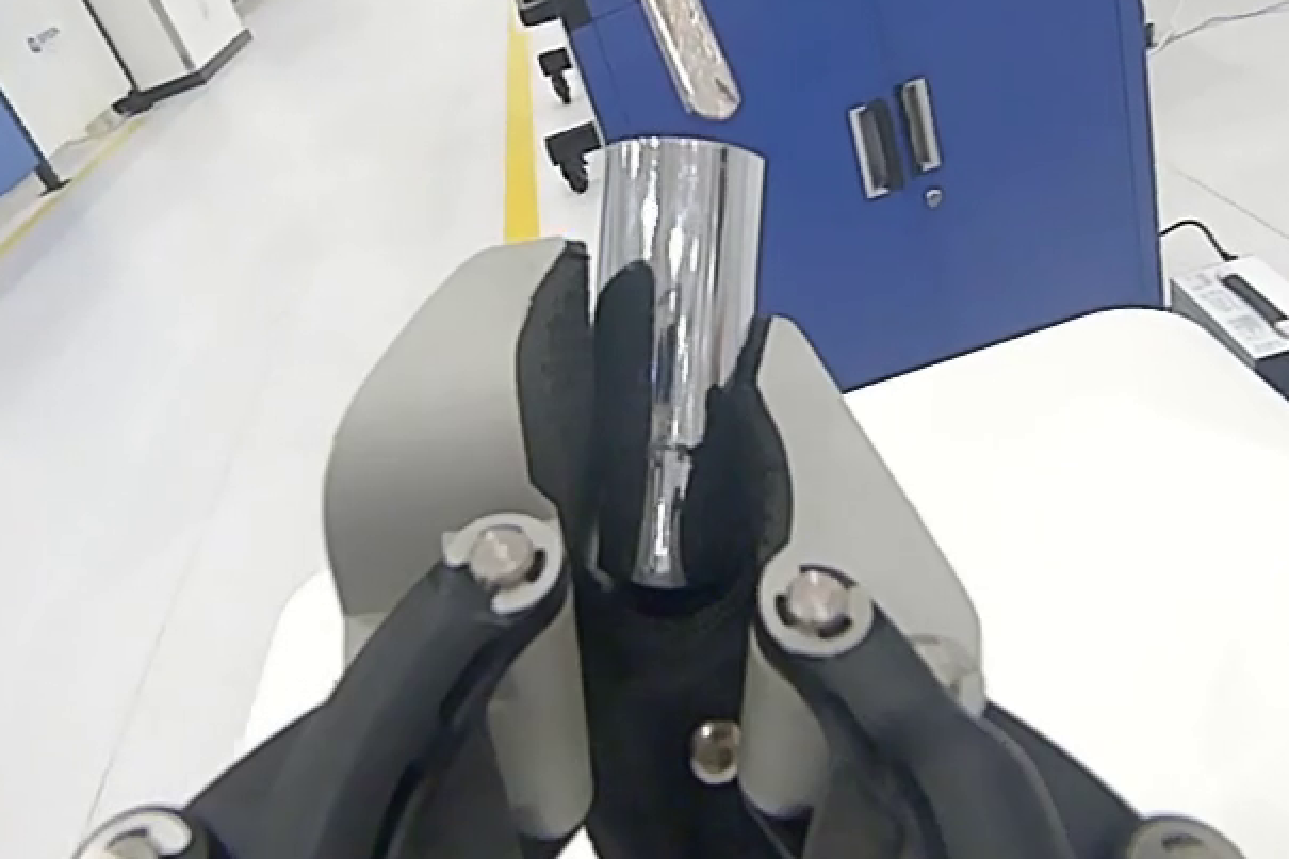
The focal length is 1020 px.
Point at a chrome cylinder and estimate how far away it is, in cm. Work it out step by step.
Location: (687, 201)
Endpoints: (662, 587), (683, 140)
Size in pixels = √((683 - 662)² + (587 - 140)²) = 447 px
True size ≈ 5.0 cm
Depth = focal length × true size / size in pixels = 1020 × 5.0 / 447 = 11.4 cm
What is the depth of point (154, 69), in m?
5.82
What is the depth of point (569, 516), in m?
0.10
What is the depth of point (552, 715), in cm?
8.7
